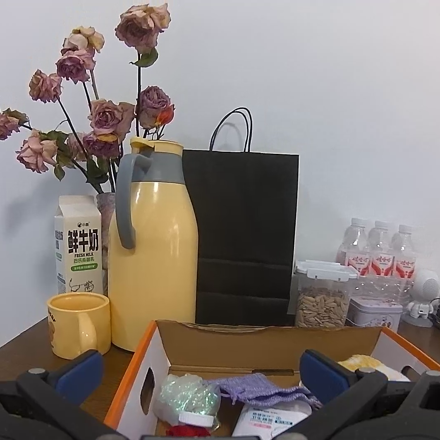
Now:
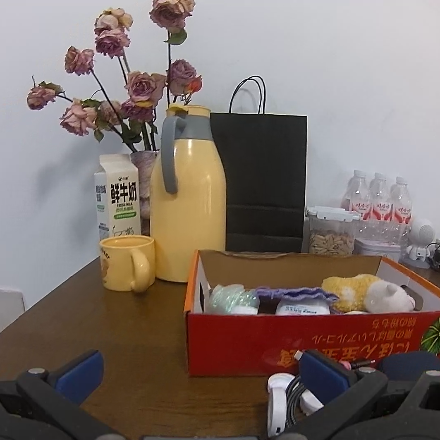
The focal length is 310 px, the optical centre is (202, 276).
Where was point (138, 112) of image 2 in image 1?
[101, 147]
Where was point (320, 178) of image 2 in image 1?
[313, 226]
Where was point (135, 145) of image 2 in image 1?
[102, 186]
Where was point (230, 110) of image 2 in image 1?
[212, 147]
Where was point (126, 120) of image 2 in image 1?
[93, 156]
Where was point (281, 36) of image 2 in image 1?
[274, 63]
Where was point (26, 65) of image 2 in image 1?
[3, 90]
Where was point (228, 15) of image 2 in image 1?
[217, 40]
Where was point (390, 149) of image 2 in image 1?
[392, 193]
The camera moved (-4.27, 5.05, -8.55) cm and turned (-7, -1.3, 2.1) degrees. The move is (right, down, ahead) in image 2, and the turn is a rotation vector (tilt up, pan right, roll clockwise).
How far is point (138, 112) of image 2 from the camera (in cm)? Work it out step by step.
Match in image 1: (101, 147)
Lens distortion: too large to triangulate
Depth ≈ 51.3 cm
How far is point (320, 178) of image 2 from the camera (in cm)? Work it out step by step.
Match in image 1: (313, 226)
Lens distortion: too large to triangulate
Depth ≈ 69.8 cm
